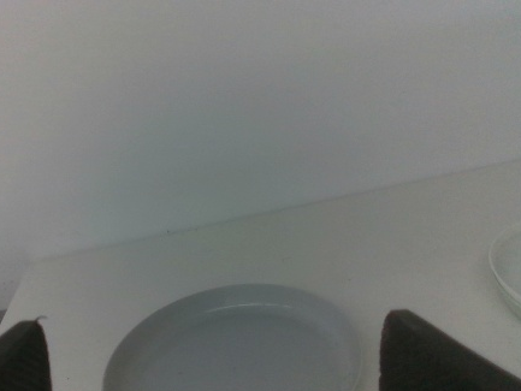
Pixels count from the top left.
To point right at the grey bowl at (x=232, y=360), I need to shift 2.4 cm to the right and 18.1 cm down.
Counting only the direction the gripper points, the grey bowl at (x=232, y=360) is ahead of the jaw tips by 25.2 cm.
